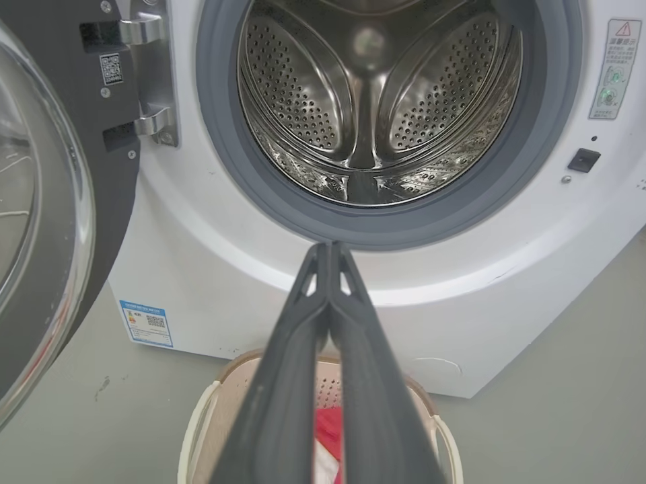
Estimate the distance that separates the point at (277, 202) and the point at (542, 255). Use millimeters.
310 mm.

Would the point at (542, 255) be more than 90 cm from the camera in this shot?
No.

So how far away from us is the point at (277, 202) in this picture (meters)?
0.387 m.

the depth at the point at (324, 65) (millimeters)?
632 mm.

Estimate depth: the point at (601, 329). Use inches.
31.6 in.

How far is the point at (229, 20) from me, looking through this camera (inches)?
10.7 in.

